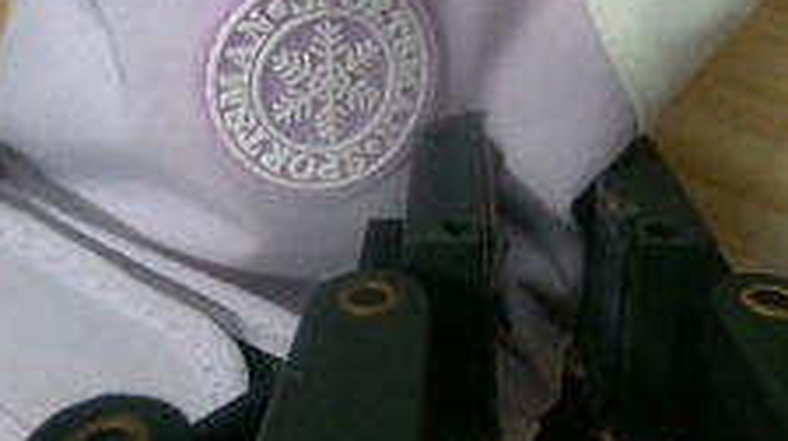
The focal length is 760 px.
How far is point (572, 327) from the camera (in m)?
0.093
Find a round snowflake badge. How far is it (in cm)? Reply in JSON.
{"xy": [323, 78], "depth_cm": 8.8}
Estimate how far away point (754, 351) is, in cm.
6.4
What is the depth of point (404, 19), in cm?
8.8
